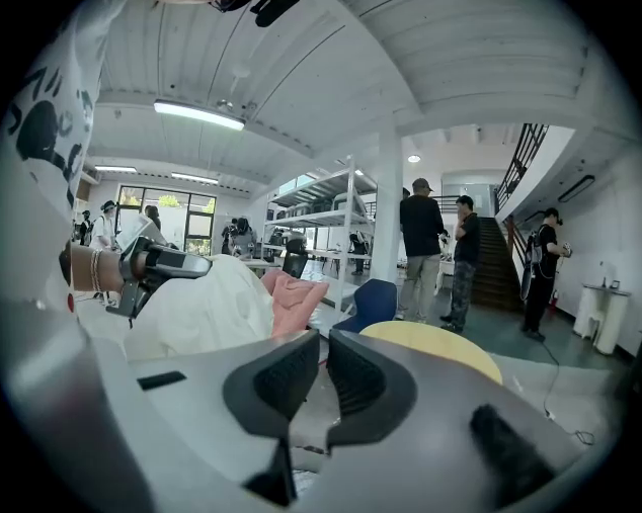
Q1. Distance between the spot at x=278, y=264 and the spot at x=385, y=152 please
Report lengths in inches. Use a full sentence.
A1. In the real scene, the spot at x=278, y=264 and the spot at x=385, y=152 are separated by 95.2 in, point to point.

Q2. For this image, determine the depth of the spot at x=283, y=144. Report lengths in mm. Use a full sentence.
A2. The spot at x=283, y=144 sits 2172 mm from the camera.

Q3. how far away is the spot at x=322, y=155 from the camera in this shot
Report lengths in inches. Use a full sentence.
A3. Looking through the camera, the spot at x=322, y=155 is about 95.1 in away.

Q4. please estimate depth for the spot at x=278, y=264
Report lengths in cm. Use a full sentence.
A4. The camera is separated from the spot at x=278, y=264 by 277.1 cm.

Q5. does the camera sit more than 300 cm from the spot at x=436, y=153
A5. Yes.

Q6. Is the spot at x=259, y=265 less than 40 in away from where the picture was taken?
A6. No.

